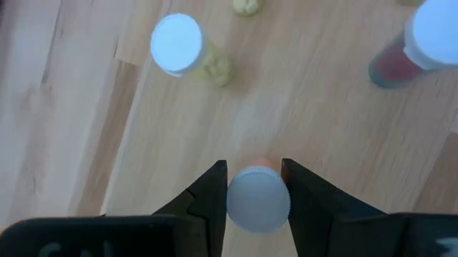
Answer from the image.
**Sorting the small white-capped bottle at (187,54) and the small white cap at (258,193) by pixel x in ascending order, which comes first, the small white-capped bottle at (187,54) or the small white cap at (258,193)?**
the small white-capped bottle

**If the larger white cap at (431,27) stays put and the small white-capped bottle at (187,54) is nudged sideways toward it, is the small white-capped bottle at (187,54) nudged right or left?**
right

